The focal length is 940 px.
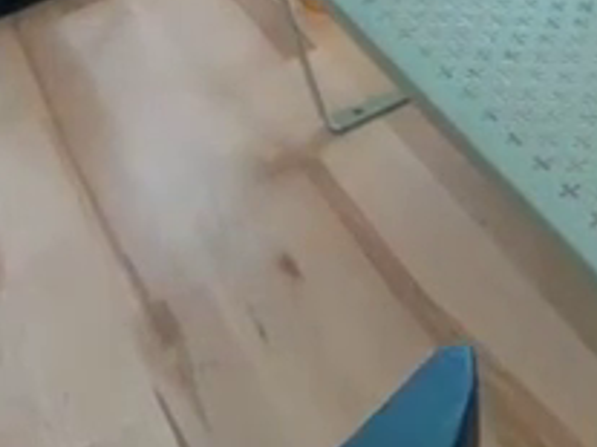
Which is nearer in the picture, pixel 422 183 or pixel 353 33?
pixel 353 33

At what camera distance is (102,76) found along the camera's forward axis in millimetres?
657

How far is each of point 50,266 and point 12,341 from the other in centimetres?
5.0

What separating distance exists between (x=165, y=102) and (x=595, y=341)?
0.327 metres

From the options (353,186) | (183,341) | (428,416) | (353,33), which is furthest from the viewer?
(353,186)

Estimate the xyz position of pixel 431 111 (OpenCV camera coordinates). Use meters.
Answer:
(0.049, -0.041, 0.338)

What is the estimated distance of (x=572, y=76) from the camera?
32.5cm

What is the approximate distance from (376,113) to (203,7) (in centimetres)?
19.4

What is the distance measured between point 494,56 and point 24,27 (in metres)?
0.473

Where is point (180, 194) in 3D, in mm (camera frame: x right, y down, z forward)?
(-63, -16, 552)

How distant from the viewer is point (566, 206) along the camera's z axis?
0.932ft

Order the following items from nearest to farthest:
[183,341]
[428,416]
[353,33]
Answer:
1. [428,416]
2. [353,33]
3. [183,341]

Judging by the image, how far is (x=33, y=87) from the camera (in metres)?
0.668

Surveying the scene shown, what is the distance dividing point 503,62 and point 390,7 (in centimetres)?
6.4

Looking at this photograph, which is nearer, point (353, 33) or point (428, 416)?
point (428, 416)

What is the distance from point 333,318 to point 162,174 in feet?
0.532

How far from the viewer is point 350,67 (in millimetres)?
595

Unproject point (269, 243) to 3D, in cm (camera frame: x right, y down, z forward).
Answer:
(-1.2, 1.1, 50.5)

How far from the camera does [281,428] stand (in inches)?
16.64

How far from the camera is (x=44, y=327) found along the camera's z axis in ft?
1.660

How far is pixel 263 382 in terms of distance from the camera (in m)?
0.443

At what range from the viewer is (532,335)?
41.8 centimetres

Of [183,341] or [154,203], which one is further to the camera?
[154,203]
